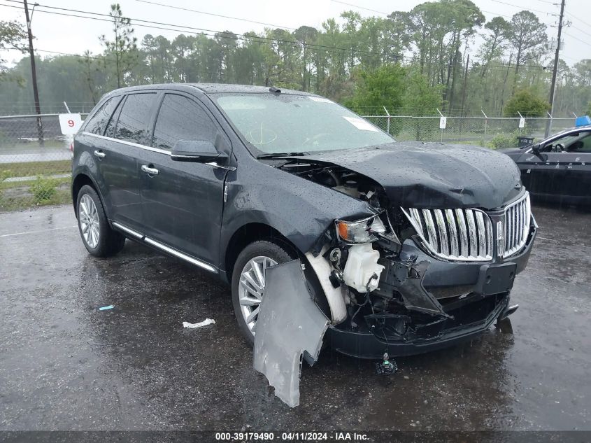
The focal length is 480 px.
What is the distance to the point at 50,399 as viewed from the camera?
290 centimetres

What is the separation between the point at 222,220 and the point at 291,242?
74cm

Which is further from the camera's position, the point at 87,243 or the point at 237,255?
the point at 87,243

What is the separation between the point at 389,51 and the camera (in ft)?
204

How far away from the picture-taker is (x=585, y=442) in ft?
8.15

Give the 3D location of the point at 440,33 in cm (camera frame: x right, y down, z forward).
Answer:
(1862, -2408, 6159)

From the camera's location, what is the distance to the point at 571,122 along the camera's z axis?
99.6 ft

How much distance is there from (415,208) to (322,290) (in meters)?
0.73

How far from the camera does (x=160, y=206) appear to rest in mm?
4184

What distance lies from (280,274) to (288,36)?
62394 mm

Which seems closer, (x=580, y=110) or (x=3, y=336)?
(x=3, y=336)

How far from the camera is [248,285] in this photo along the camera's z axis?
3359 mm

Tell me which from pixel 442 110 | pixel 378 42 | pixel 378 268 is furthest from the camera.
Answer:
pixel 378 42

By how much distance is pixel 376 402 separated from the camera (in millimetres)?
2834

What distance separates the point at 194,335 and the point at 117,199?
190 centimetres

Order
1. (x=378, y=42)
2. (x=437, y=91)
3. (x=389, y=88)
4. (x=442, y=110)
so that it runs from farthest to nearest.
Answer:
(x=378, y=42) → (x=442, y=110) → (x=437, y=91) → (x=389, y=88)

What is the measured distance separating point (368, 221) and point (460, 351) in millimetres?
1321

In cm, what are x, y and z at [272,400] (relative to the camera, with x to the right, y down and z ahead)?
(-14, 107, 287)

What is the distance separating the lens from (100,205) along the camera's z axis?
525 centimetres

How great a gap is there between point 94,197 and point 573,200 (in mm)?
7371

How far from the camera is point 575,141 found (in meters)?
8.01

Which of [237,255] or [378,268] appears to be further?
[237,255]

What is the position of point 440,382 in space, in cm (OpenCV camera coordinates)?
(92, 102, 305)
